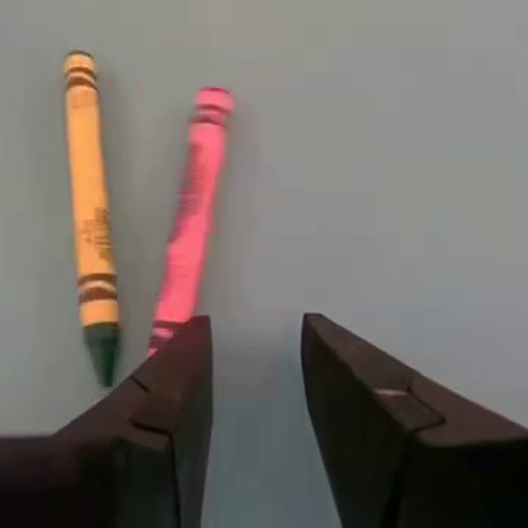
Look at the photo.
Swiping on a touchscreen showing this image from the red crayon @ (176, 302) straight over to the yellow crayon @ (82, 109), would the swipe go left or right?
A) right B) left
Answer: B
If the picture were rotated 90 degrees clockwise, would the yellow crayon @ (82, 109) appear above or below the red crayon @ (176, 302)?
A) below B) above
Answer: B
